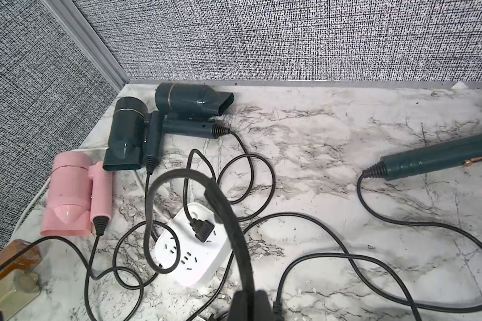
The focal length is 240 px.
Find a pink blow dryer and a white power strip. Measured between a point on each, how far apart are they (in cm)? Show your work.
Pink blow dryer: at (80, 191), depth: about 45.1 cm
White power strip: at (203, 256), depth: about 34.2 cm
Gap across the image: about 26.2 cm
Depth gap = 45.1 - 34.2 = 10.9 cm
Straight-line distance = sqrt(gap across the image^2 + depth gap^2) = sqrt(26.2^2 + 10.9^2) = 28.4 cm
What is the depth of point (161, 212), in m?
0.426
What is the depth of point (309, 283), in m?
0.319
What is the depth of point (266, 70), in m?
0.555
